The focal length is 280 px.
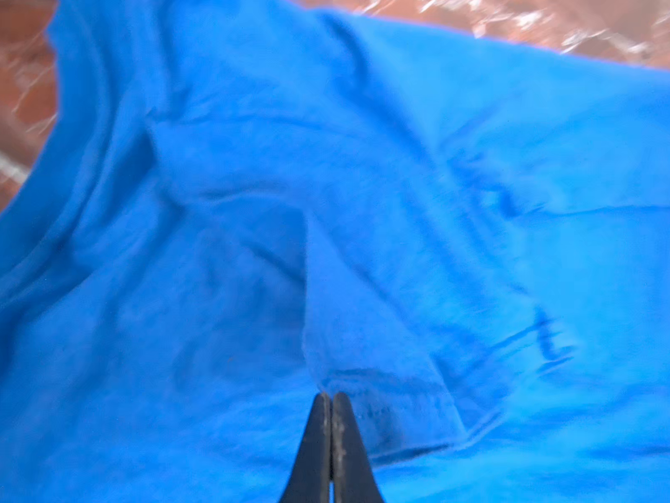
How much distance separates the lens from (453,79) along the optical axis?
17.4cm

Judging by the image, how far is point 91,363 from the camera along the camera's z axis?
129 millimetres

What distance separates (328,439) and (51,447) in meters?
0.138

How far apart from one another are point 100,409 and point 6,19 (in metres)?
0.201

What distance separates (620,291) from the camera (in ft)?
0.601

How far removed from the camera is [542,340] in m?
0.167

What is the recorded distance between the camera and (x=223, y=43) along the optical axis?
14.7 centimetres

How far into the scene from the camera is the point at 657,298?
187 mm

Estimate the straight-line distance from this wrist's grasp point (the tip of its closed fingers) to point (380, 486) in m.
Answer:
0.087

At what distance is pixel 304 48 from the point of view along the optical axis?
0.509 ft

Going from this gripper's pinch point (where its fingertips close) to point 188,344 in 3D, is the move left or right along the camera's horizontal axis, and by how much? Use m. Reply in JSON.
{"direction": "left", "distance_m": 0.070}

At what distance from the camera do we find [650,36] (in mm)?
222

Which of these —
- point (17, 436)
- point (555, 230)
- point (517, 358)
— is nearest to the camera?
point (17, 436)

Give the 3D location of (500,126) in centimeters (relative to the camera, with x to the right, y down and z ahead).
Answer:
(10.2, -7.2, 17.5)

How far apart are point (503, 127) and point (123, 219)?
0.221 metres

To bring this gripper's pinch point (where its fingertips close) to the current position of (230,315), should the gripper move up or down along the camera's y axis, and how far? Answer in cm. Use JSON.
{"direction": "up", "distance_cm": 2.0}

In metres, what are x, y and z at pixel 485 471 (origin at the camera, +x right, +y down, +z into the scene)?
(0.083, 0.113, 0.157)

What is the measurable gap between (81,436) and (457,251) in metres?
0.203

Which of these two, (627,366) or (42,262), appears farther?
(627,366)

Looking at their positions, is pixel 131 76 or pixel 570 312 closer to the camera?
pixel 131 76

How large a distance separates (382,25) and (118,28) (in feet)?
0.472

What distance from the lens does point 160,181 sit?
142 mm

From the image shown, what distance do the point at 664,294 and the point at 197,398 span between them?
29.2cm

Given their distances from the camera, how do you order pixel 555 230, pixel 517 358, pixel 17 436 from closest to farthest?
pixel 17 436, pixel 517 358, pixel 555 230

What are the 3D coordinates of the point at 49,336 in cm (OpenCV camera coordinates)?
(-13.0, 3.6, 12.6)

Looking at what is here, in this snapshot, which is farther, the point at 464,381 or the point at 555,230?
the point at 555,230

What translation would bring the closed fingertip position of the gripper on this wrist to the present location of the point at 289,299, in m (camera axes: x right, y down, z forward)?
(-0.022, -0.026, 0.055)
